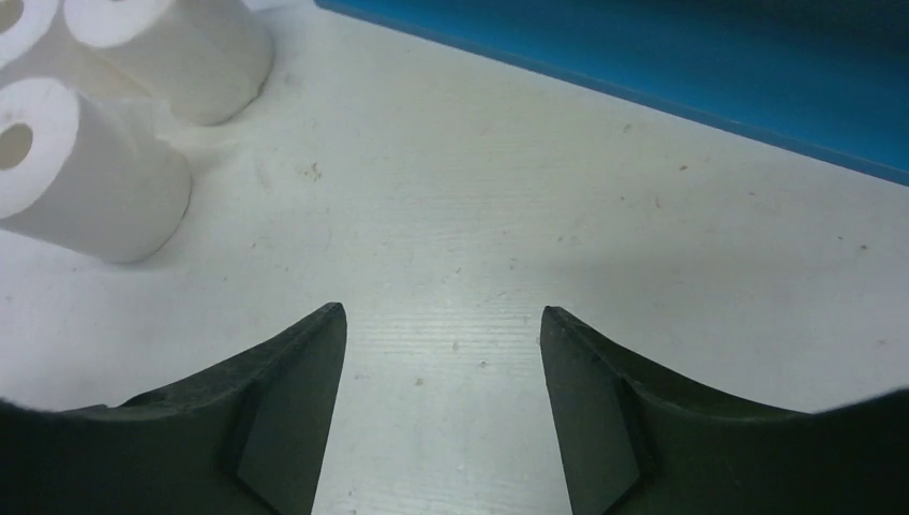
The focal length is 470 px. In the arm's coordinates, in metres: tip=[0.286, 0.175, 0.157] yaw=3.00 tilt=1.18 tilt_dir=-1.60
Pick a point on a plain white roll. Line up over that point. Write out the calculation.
Plain white roll: pixel (92, 177)
Spot straight below the gripper: (508, 356)
Error right in the image ≈ -0.268 m
Error up in the image ≈ 0.115 m
Image right, in the arm's axes = (cos(yaw), sin(yaw)) = (cos(3.00), sin(3.00)) = (-0.990, 0.141)
Image up, in the arm's axes = (-sin(yaw), cos(yaw)) = (-0.141, -0.990)
Move = error right · image right + error up · image up = -0.268 · (-0.990, 0.141) + 0.115 · (-0.141, -0.990) = (0.249, -0.152) m
Goal = tip + move = (0.286, 0.175) + (0.249, -0.152) = (0.535, 0.023) m
Length of the move = √(0.249² + (-0.152)²) = 0.292 m
Lined up to begin with (within 0.02 m)? 0.292 ≥ 0.02, so no
